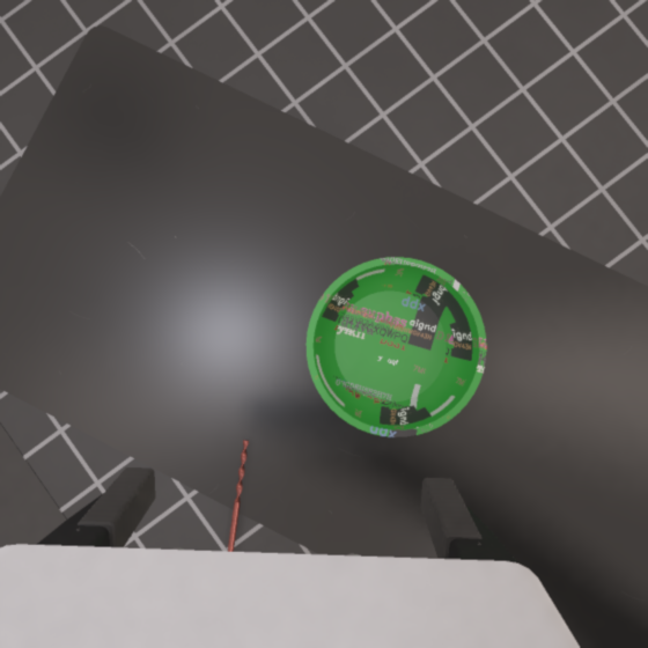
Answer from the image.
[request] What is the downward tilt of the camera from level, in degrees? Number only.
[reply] 87
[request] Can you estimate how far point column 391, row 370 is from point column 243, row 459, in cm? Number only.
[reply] 9.2
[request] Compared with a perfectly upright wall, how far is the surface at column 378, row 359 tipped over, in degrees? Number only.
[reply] 90
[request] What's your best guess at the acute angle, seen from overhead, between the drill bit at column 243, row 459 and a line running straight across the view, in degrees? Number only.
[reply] 82
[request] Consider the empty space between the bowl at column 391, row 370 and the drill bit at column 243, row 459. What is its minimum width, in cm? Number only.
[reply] 5.2
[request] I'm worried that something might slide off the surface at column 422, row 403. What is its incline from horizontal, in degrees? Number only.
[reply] 52
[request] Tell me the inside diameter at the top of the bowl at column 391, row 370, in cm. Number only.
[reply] 8.0
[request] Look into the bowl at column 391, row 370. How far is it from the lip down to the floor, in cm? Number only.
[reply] 2.3
